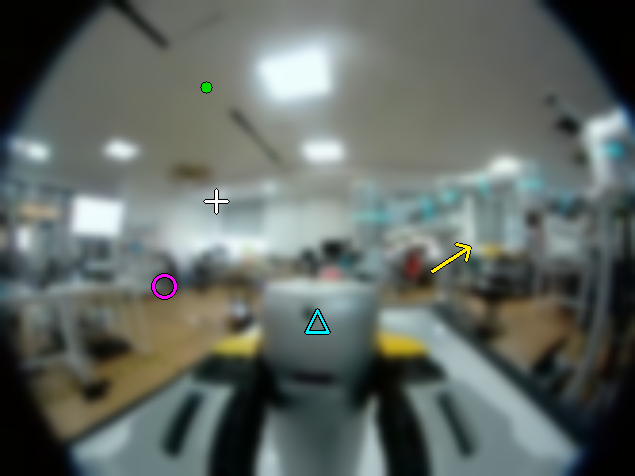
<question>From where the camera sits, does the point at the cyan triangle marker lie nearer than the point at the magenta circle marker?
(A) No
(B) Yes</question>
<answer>(B) Yes</answer>
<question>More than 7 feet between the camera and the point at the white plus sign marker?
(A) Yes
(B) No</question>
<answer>(A) Yes</answer>
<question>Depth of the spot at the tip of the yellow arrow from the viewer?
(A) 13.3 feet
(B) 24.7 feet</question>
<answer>(A) 13.3 feet</answer>
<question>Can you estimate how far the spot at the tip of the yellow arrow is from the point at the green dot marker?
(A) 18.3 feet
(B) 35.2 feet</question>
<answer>(A) 18.3 feet</answer>
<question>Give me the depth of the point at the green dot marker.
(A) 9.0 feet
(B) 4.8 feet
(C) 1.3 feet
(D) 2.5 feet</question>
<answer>(B) 4.8 feet</answer>
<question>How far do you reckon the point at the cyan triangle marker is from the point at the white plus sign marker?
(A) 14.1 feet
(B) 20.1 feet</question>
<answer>(B) 20.1 feet</answer>
